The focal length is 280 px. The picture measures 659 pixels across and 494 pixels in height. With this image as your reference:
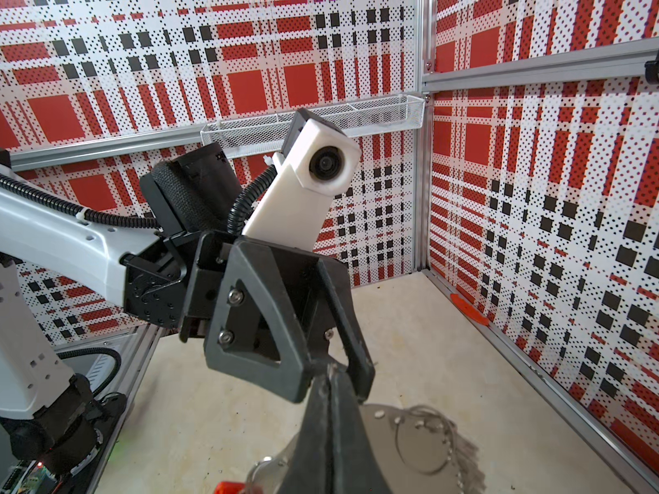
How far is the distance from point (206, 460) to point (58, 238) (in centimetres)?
37.7

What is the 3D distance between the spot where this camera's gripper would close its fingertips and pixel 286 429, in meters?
0.44

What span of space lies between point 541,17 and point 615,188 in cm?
24.5

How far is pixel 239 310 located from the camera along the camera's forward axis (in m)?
0.15

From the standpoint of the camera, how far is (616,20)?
0.31m

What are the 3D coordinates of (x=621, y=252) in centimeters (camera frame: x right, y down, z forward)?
(38.2, 0.6, 36.2)

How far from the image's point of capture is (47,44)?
0.49m

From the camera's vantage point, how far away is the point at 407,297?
0.70m

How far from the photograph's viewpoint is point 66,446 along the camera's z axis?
39.6 cm

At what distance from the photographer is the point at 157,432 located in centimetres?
48.4

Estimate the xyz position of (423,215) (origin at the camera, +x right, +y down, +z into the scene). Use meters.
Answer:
(0.265, -0.083, 0.778)

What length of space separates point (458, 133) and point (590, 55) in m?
0.29

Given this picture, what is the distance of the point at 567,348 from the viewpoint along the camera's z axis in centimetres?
47.5

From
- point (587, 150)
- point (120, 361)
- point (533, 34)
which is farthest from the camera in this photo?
point (120, 361)

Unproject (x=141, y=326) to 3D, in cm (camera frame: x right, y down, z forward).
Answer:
(-49.2, 19.3, 73.0)

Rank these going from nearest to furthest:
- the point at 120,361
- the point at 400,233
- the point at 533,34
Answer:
the point at 533,34, the point at 120,361, the point at 400,233

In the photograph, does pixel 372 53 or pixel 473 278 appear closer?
pixel 372 53

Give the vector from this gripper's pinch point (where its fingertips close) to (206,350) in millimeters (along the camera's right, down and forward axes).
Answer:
(-68, 6, 62)

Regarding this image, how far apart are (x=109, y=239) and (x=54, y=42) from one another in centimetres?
52.0

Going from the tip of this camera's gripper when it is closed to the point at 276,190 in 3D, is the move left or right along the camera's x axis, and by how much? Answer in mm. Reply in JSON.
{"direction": "left", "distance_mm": 29}

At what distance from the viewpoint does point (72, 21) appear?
48.3 cm

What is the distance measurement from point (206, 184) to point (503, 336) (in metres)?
0.64

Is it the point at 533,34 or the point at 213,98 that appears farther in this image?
the point at 213,98

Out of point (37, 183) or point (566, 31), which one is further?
point (37, 183)

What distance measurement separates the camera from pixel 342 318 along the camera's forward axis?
0.15 metres

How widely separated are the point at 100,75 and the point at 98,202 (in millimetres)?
240

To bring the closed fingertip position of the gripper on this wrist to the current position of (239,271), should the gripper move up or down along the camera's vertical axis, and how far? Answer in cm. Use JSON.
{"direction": "up", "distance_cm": 3.7}
